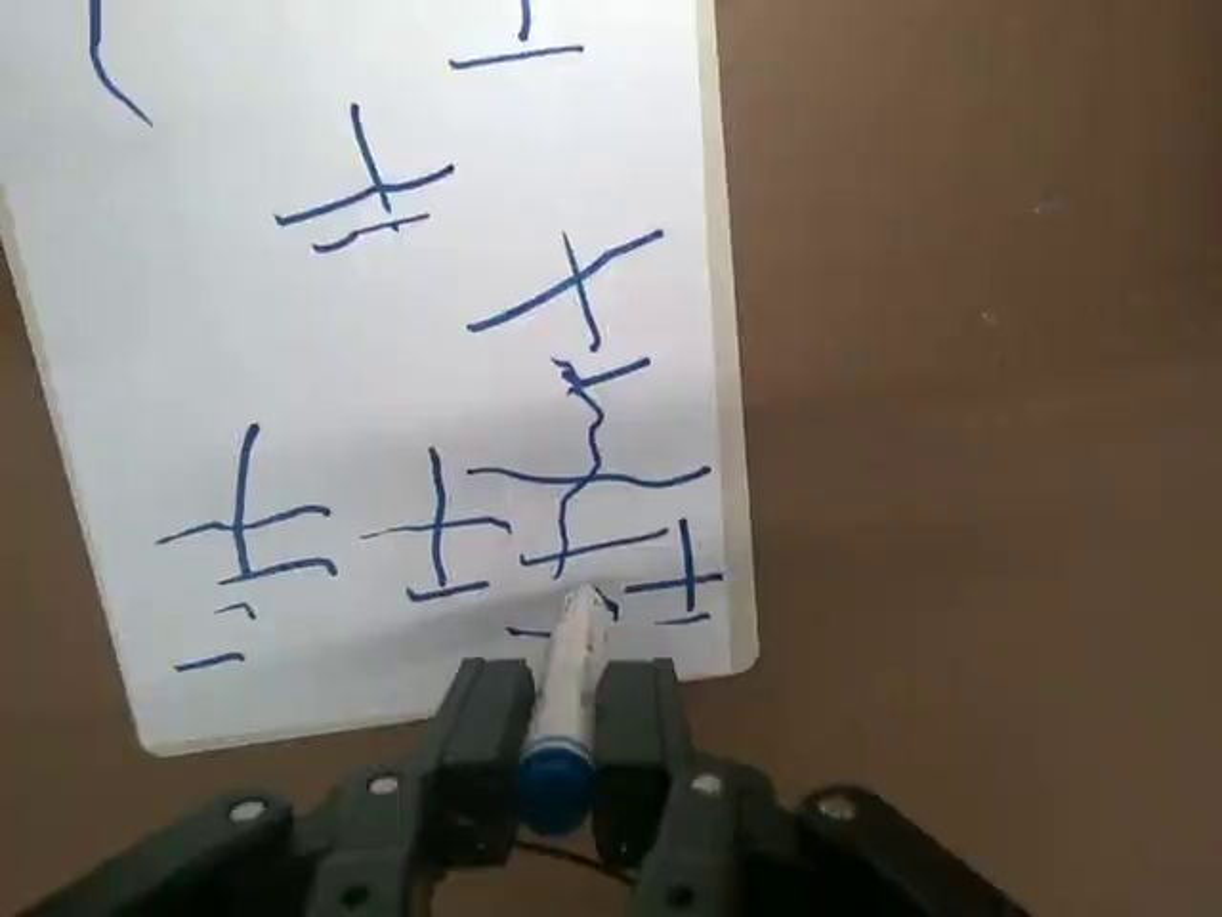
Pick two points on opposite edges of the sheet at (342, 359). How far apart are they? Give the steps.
Real size ≈ 22.3 cm
Edges: (43, 381), (736, 331)
Size in the image = sqrt((736 - 43)^2 + (381 - 331)^2) = 695 px
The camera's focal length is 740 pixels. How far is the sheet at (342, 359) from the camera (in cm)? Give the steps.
Distance = focal length * real size / size in the image = 740 * 22.3 / 695 = 23.7 cm
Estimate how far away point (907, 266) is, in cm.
25.2
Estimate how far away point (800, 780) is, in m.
0.290
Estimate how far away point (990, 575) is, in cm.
27.9
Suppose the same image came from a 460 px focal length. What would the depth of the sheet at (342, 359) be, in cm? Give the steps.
Distance = focal length * real size / size in the image = 460 * 22.3 / 695 = 14.8 cm
